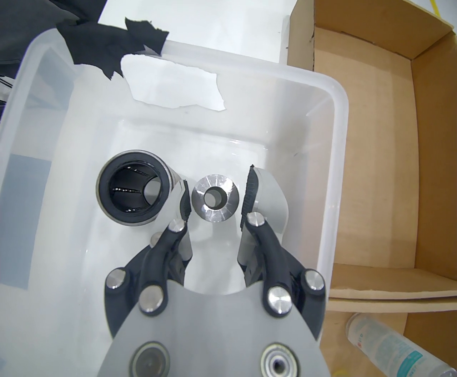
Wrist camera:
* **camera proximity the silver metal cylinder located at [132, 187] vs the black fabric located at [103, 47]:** the black fabric
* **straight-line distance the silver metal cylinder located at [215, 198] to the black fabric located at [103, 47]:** 12.4 cm
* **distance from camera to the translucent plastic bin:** 12.5 cm
